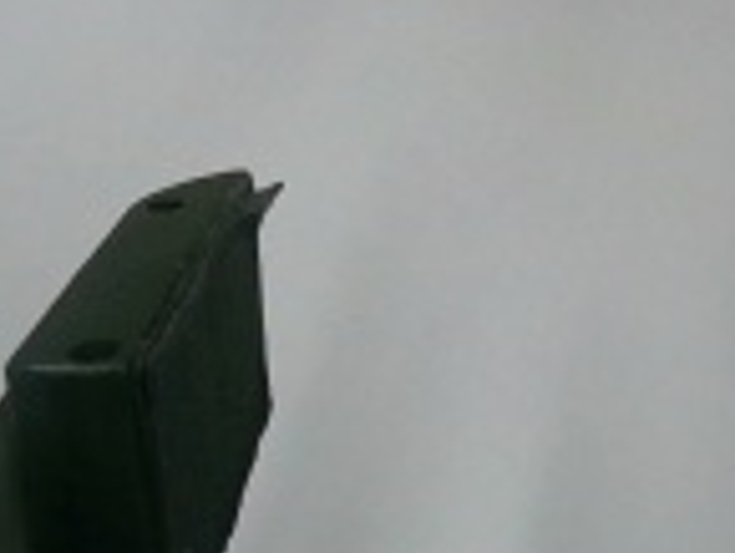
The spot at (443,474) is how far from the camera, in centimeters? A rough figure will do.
21
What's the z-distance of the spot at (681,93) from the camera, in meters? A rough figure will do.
0.27
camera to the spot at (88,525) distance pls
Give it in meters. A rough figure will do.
0.08
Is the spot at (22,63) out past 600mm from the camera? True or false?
false
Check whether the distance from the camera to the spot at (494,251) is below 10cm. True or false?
false
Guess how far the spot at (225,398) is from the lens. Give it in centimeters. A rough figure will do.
10
